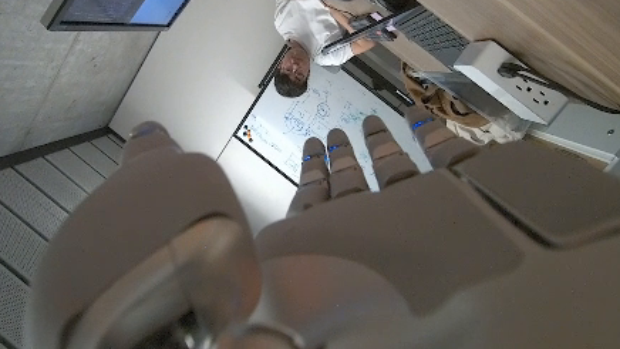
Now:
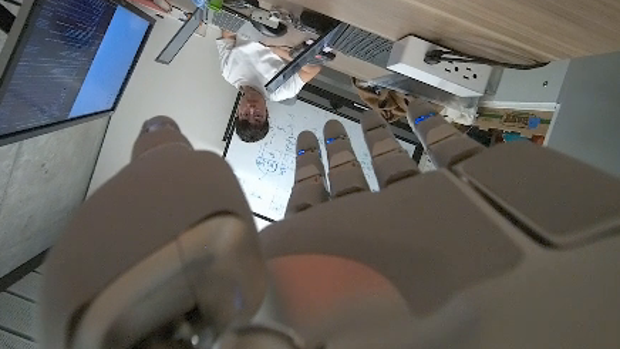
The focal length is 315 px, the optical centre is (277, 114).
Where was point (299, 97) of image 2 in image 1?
[343, 67]
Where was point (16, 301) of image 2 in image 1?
[51, 168]
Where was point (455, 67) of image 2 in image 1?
[528, 87]
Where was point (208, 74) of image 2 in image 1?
[261, 18]
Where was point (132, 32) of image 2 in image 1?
out of view
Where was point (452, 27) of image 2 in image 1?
[542, 45]
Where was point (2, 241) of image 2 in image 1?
[48, 114]
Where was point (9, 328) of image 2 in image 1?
[42, 189]
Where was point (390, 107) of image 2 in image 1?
[433, 105]
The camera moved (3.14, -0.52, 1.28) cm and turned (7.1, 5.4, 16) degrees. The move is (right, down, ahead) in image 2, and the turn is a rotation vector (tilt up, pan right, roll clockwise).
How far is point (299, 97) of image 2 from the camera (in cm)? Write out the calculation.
In image 1: (343, 67)
Lens distortion: small
Corrected for the turn = (343, 67) rotated by (-7.1, -5.4, -16) degrees = (303, 94)
Parallax in x = 303 - 299 = 4 px, too small to triangulate
Depth ≈ 207.2 cm
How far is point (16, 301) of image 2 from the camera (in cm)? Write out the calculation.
In image 1: (51, 168)
Lens distortion: small, but non-square pixels can throw off triangulation
Depth ≈ 167.6 cm
